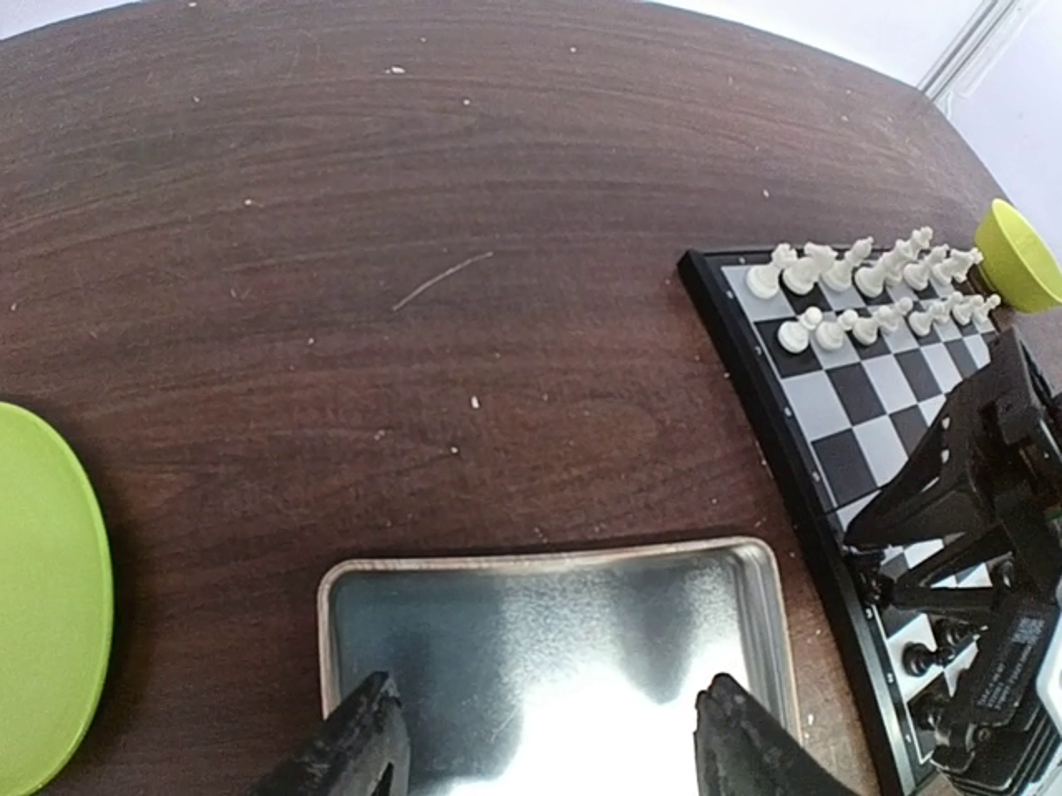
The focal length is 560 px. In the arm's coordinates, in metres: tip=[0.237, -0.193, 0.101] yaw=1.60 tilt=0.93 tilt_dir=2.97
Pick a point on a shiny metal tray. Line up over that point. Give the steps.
Shiny metal tray: at (551, 672)
Going straight down, the gripper lands at: (482, 692)
Offset right in the picture ≈ 0.023 m
Offset up in the picture ≈ 0.007 m
Picture right, in the arm's axes = (cos(yaw), sin(yaw)) = (cos(1.60), sin(1.60)) = (-0.029, 1.000)
Picture up, in the arm's axes = (-sin(yaw), cos(yaw)) = (-1.000, -0.029)
Move = offset right · picture right + offset up · picture up = 0.023 · (-0.029, 1.000) + 0.007 · (-1.000, -0.029) = (-0.008, 0.023) m
Target = tip + move = (0.237, -0.193) + (-0.008, 0.023) = (0.229, -0.170) m
Length of the move = √((-0.008)² + 0.023²) = 0.024 m
Lined up before moving (within 0.02 m)? 0.024 ≥ 0.02, so no
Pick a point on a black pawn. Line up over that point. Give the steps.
Black pawn: at (920, 659)
Going straight down, the gripper lands at: (482, 692)
Offset right in the picture ≈ 0.184 m
Offset up in the picture ≈ -0.001 m
Picture right, in the arm's axes = (cos(yaw), sin(yaw)) = (cos(1.60), sin(1.60)) = (-0.029, 1.000)
Picture up, in the arm's axes = (-sin(yaw), cos(yaw)) = (-1.000, -0.029)
Move = offset right · picture right + offset up · picture up = 0.184 · (-0.029, 1.000) + (-0.001) · (-1.000, -0.029) = (-0.004, 0.184) m
Target = tip + move = (0.237, -0.193) + (-0.004, 0.184) = (0.233, -0.009) m
Length of the move = √((-0.004)² + 0.184²) = 0.184 m
Lined up before moving (within 0.02 m)? 0.184 ≥ 0.02, so no
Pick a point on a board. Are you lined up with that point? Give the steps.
Board: at (838, 418)
Going straight down, the gripper lands at: (482, 692)
Offset right in the picture ≈ 0.159 m
Offset up in the picture ≈ 0.114 m
Picture right, in the arm's axes = (cos(yaw), sin(yaw)) = (cos(1.60), sin(1.60)) = (-0.029, 1.000)
Picture up, in the arm's axes = (-sin(yaw), cos(yaw)) = (-1.000, -0.029)
Move = offset right · picture right + offset up · picture up = 0.159 · (-0.029, 1.000) + 0.114 · (-1.000, -0.029) = (-0.119, 0.156) m
Target = tip + move = (0.237, -0.193) + (-0.119, 0.156) = (0.118, -0.037) m
Length of the move = √((-0.119)² + 0.156²) = 0.196 m
Lined up (within 0.02 m)? 0.196 ≥ 0.02, so no
